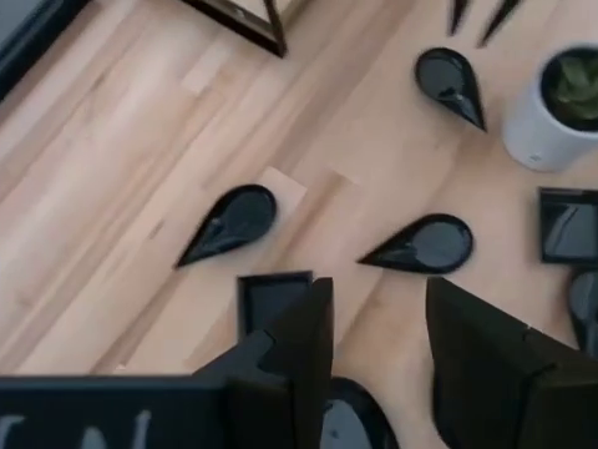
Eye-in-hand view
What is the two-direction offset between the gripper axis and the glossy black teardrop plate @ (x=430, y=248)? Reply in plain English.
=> Move 5.7 centimetres to the right and 7.1 centimetres down.
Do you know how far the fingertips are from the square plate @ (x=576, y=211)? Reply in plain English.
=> Close to 28.6 centimetres.
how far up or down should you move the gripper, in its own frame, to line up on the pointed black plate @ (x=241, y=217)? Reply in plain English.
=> The up/down offset of the pointed black plate @ (x=241, y=217) from the tool axis, in the end effector's frame, is 5.1 centimetres down.
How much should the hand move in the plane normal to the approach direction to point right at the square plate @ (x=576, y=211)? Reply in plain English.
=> Aligning the claw with the square plate @ (x=576, y=211) in the end effector's frame takes 17.9 centimetres to the right and 4.4 centimetres down.
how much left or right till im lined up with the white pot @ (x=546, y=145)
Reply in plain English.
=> 14.1 centimetres to the right or so.
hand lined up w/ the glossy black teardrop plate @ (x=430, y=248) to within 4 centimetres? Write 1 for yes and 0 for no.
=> 0
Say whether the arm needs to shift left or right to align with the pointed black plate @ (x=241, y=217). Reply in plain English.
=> Left, as far as I can tell.
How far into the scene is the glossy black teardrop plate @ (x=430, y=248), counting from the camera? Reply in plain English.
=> Looks like 32.6 centimetres.
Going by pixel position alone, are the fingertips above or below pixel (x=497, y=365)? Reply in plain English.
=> In the image, the fingertips are above pixel (x=497, y=365).
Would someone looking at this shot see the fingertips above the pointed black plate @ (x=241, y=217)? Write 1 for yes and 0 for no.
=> 0.
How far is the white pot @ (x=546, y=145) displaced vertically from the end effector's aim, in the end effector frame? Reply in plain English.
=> Roughly 1.1 centimetres up.
